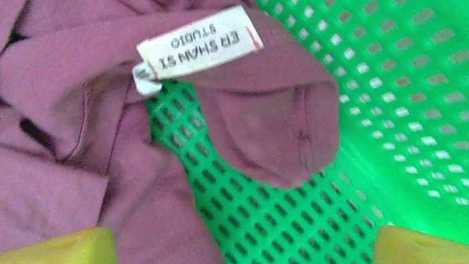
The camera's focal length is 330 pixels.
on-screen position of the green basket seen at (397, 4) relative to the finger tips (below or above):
Above.
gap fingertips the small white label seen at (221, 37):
6.6 centimetres.
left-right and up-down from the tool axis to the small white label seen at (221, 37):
0.8 centimetres to the left, 4.8 centimetres up.
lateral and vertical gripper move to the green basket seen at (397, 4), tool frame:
4.1 centimetres to the right, 6.2 centimetres up.
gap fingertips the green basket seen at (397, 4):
7.8 centimetres.
